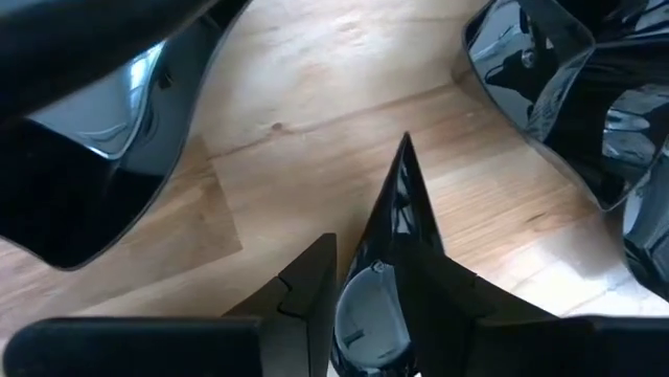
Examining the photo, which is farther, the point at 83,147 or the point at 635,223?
the point at 635,223

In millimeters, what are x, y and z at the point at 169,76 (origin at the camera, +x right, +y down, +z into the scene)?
(-49, -34, 99)

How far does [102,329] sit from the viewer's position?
0.04 metres

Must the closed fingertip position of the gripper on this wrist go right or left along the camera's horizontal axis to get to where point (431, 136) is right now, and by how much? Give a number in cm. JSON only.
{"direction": "right", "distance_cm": 2.7}

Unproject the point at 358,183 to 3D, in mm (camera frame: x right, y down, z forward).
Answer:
(8, -3, 127)

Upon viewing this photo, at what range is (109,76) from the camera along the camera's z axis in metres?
0.10

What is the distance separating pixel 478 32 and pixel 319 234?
0.10 m

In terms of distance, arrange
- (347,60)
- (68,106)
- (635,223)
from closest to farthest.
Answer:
1. (68,106)
2. (347,60)
3. (635,223)

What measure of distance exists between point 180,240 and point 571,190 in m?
0.17

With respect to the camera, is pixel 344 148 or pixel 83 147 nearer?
pixel 83 147

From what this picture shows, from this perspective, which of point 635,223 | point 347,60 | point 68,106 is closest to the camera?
point 68,106

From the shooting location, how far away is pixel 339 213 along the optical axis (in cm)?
12.6

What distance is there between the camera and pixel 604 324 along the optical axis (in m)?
0.04

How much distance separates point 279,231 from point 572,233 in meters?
0.14

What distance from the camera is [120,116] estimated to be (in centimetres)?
9.8

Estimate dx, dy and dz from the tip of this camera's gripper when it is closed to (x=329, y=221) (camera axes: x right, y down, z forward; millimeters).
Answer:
(-13, -8, 16)

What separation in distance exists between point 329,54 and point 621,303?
19.8 centimetres

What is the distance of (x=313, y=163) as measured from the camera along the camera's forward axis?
12.1cm

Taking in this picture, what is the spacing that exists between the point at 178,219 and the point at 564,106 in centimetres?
15.8

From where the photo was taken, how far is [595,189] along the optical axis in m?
0.12

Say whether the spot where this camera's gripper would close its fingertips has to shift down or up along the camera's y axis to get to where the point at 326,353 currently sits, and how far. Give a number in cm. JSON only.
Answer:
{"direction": "down", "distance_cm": 2.0}

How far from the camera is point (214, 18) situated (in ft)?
0.33

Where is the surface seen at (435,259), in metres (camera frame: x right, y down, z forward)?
(0.025, 0.017, 0.085)

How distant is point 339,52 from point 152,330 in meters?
0.10

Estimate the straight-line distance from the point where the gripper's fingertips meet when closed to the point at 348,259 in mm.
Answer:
21

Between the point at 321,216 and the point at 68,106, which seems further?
the point at 321,216

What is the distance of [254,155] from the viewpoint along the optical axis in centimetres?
11.4
